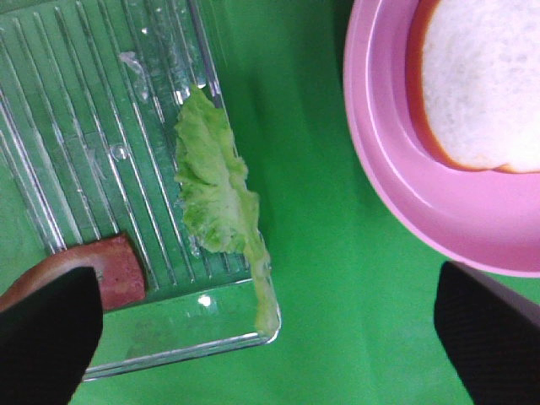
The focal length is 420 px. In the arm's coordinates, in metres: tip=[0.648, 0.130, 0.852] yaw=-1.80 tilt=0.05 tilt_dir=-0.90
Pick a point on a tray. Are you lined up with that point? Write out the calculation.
Tray: at (98, 73)
Where the gripper would land: (258, 174)
Gap right in the image ~ -0.083 m
Gap up in the image ~ 0.052 m
Image right, in the arm's axes = (cos(yaw), sin(yaw)) = (cos(-1.80), sin(-1.80)) = (-0.227, -0.974)
Image up, in the arm's axes = (-sin(yaw), cos(yaw)) = (0.974, -0.227)
Move = gap right * image right + gap up * image up = -0.083 * (-0.227, -0.974) + 0.052 * (0.974, -0.227) = (0.069, 0.069) m
Target = tip + move = (0.648, 0.130) + (0.069, 0.069) = (0.717, 0.199) m
Distance to move = sqrt(0.069**2 + 0.069**2) = 0.098 m
Lined up (within 0.02 m)? 0.098 >= 0.02, so no
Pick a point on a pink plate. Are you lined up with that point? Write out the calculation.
Pink plate: at (478, 217)
Where the gripper would land: (258, 174)
Gap right in the image ~ 0.120 m
Gap up in the image ~ -0.019 m
Image right, in the arm's axes = (cos(yaw), sin(yaw)) = (cos(-1.80), sin(-1.80)) = (-0.227, -0.974)
Image up, in the arm's axes = (-sin(yaw), cos(yaw)) = (0.974, -0.227)
Move = gap right * image right + gap up * image up = 0.120 * (-0.227, -0.974) + (-0.019) * (0.974, -0.227) = (-0.046, -0.113) m
Target = tip + move = (0.648, 0.130) + (-0.046, -0.113) = (0.602, 0.017) m
Distance to move = sqrt((-0.046)**2 + (-0.113)**2) = 0.122 m
Lined up (within 0.02 m)? 0.122 >= 0.02, so no
